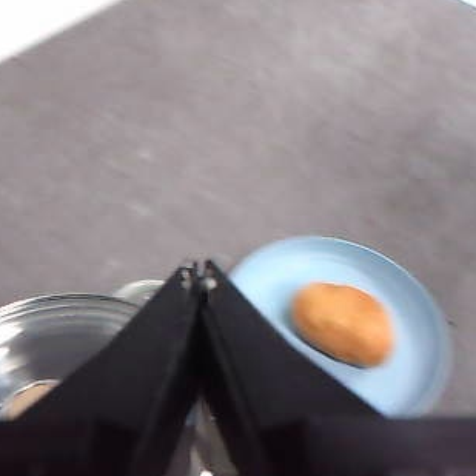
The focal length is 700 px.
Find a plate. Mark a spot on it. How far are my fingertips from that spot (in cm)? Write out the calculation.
Where the fingertips would meet: at (203, 310), depth ≈ 12.3 cm
Plate: at (407, 384), depth ≈ 58.8 cm
Forward = object depth - fingertip depth = 58.8 - 12.3 = 46.5 cm
Right of the fingertips ≈ 17.4 cm
Down from the fingertips ≈ 17.3 cm
Straight-line distance = √(forward² + right² + down²) = √(46.5² + 17.4² + 17.3²) = 52.6 cm
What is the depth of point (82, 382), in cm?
8.7
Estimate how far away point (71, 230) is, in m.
0.723
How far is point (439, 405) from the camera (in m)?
0.583
